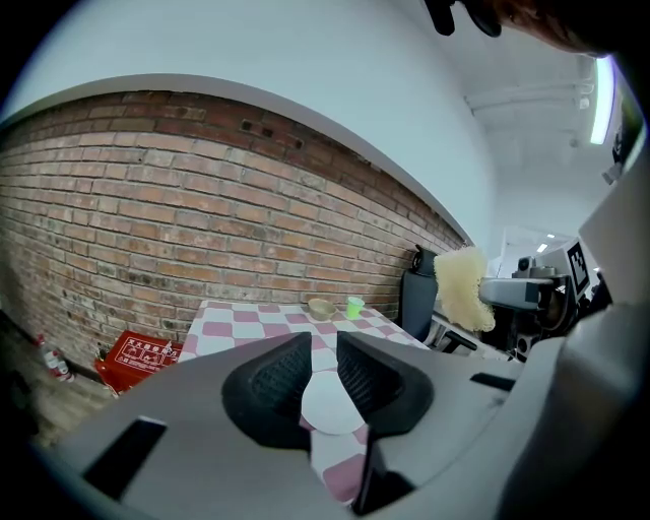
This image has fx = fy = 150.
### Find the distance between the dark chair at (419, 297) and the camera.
85.4 centimetres

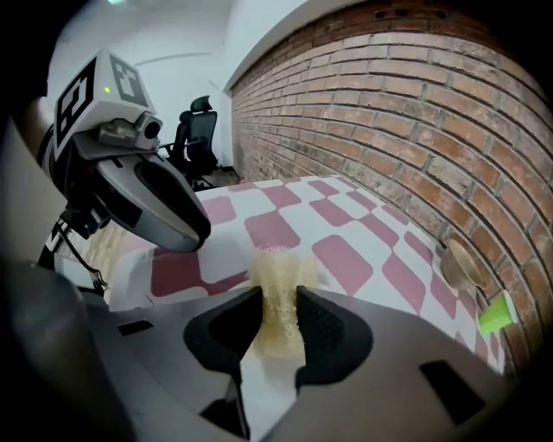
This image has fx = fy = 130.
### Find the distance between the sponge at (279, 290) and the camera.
11.0 centimetres

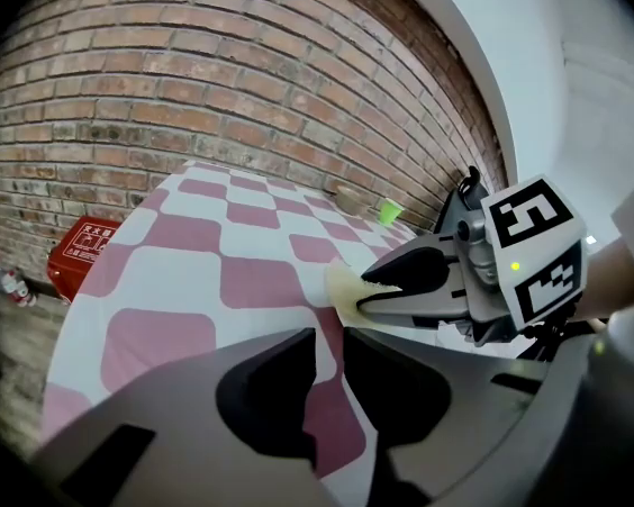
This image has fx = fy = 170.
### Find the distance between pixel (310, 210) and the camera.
38.1 centimetres

